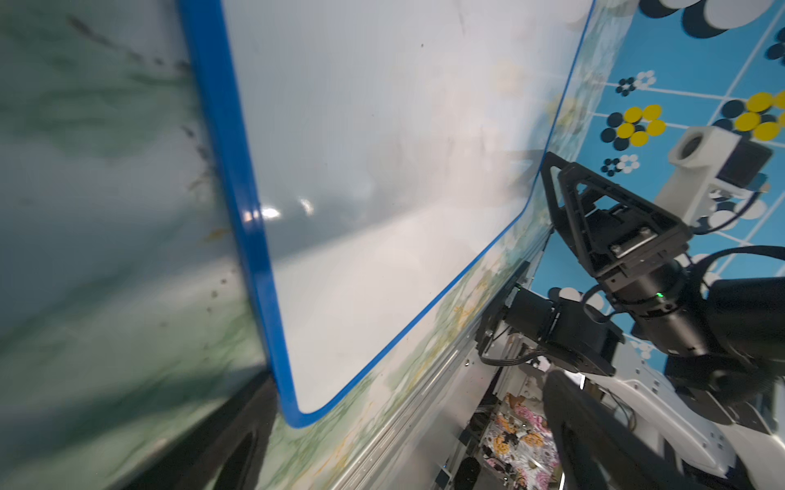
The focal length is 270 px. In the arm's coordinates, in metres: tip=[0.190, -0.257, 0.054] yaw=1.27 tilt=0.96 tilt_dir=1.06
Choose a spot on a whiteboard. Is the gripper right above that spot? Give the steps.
Whiteboard: pixel (380, 109)
Where the gripper would land: (326, 326)
Gap right in the image ≈ 0.035 m
Gap up in the image ≈ 0.074 m
Image right, in the arm's axes = (cos(yaw), sin(yaw)) = (cos(1.27), sin(1.27)) = (0.296, 0.955)
Image up, in the arm's axes = (-sin(yaw), cos(yaw)) = (-0.955, 0.296)
Move = gap right × image right + gap up × image up = 0.035 × (0.296, 0.955) + 0.074 × (-0.955, 0.296) = (-0.060, 0.055) m
Target = tip + move = (0.190, -0.257) + (-0.060, 0.055) = (0.130, -0.202) m
Distance to move = √((-0.060)² + 0.055²) = 0.081 m
Lined up (within 0.02 m)? 0.081 ≥ 0.02, so no
